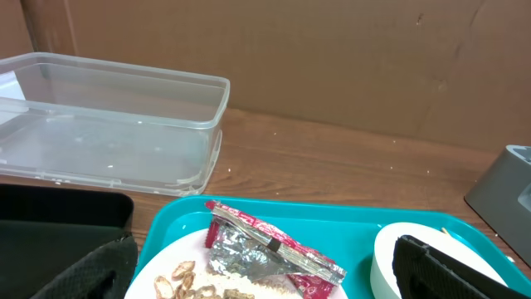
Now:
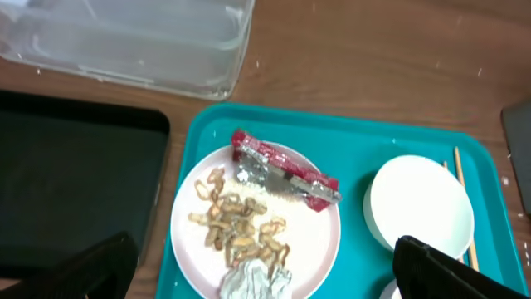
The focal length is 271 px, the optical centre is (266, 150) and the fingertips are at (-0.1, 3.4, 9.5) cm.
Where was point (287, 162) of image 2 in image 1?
[272, 231]
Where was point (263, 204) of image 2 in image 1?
[248, 296]
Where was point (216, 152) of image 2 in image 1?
[185, 238]
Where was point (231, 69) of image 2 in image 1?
[205, 157]
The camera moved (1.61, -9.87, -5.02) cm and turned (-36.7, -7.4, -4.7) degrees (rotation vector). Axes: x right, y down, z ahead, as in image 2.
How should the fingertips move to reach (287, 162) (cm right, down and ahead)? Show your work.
Same point in image 1: (272, 231)
Lens distortion: small
With the camera's turn undone = (272, 231) rotated by (36.7, 7.4, 4.7) degrees = (310, 53)
Disparity in y = 53 - 162 = -109 px
Pixels from centre = 53 - 150 = -97 px
Depth = (focal length * move down - pixels from centre * move ahead) / disparity = (271 * (-9.87) - (-97) * (-5.02)) / (-109) = (-2674.77 - 486.94) / (-109) = -3161.71 / (-109) = 29.0 cm
Right of the camera = (x - centre x) * depth / focal length = (287 - 266) * 29.0 / 271 = 2.2 cm
Down from the camera = (y - centre y) * depth / focal length = (162 - 150) * 29.0 / 271 = 1.3 cm
From the fingertips = (right, down, depth) - fingertips = (2.2, 1.3, 29.0) - (-0.1, 3.4, 9.5) = (2.3, -2.1, 19.5) cm
Is that point where the fingertips would close? no
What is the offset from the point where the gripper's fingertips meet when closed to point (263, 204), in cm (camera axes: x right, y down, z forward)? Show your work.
Same point in image 1: (248, 296)
Lens distortion: small
With the camera's turn undone = (248, 296) rotated by (36.7, 7.4, 4.7) degrees = (280, 110)
Disparity in y = 110 - 204 = -94 px
Pixels from centre = 110 - 150 = -40 px
Depth = (focal length * move down - pixels from centre * move ahead) / disparity = (271 * (-9.87) - (-40) * (-5.02)) / (-94) = (-2674.77 - 200.8) / (-94) = -2875.57 / (-94) = 30.6 cm
Right of the camera = (x - centre x) * depth / focal length = (263 - 266) * 30.6 / 271 = -0.3 cm
Down from the camera = (y - centre y) * depth / focal length = (204 - 150) * 30.6 / 271 = 6.1 cm
From the fingertips = (right, down, depth) - fingertips = (-0.3, 6.1, 30.6) - (-0.1, 3.4, 9.5) = (-0.2, 2.7, 21.1) cm
Is that point where the fingertips would close? no
